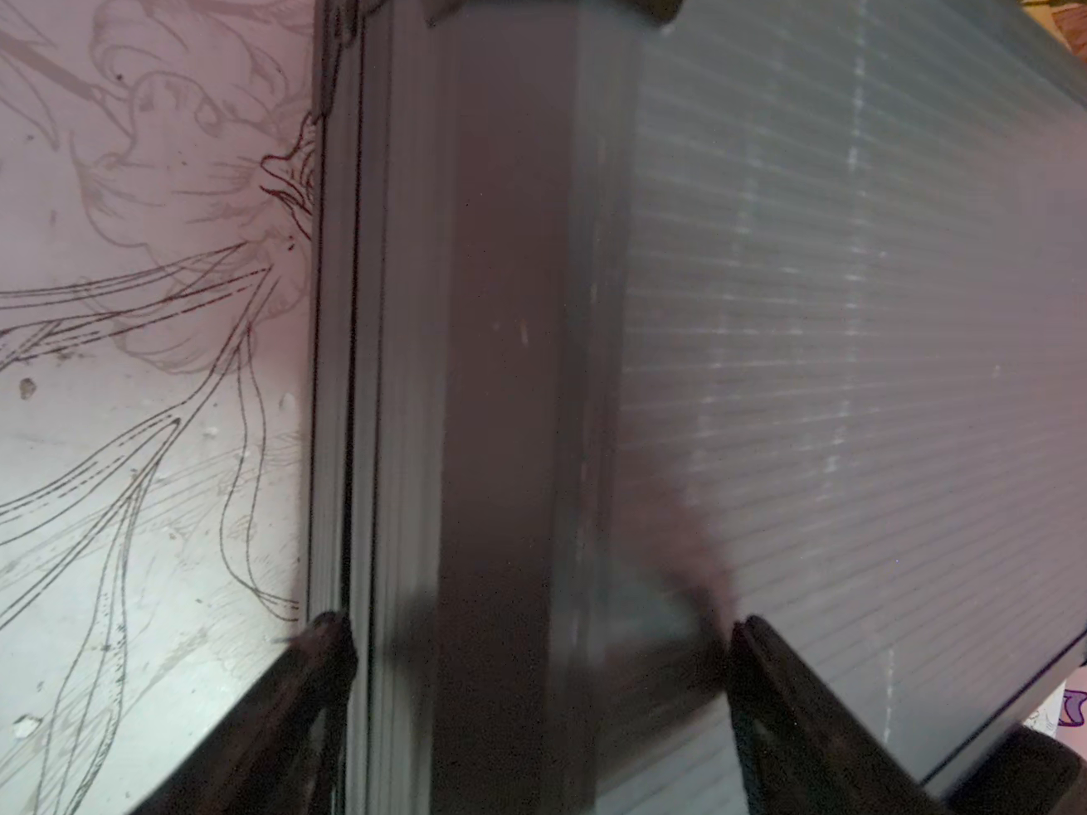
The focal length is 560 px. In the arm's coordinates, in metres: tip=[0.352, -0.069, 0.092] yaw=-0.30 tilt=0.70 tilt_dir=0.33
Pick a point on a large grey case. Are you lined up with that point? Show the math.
Large grey case: pixel (742, 208)
Where the gripper would land if lowered vertically: (543, 646)
Offset right in the image ≈ 0.025 m
Offset up in the image ≈ 0.069 m
Image right, in the arm's axes = (cos(yaw), sin(yaw)) = (cos(-0.30), sin(-0.30)) = (0.955, -0.296)
Image up, in the arm's axes = (-sin(yaw), cos(yaw)) = (0.296, 0.955)
Move = offset right * image right + offset up * image up = 0.025 * (0.955, -0.296) + 0.069 * (0.296, 0.955) = (0.044, 0.058) m
New position = tip + move = (0.352, -0.069) + (0.044, 0.058) = (0.396, -0.011) m
Length of the move = sqrt(0.044^2 + 0.058^2) = 0.073 m
Lined up (within 0.02 m)? 0.073 >= 0.02, so no
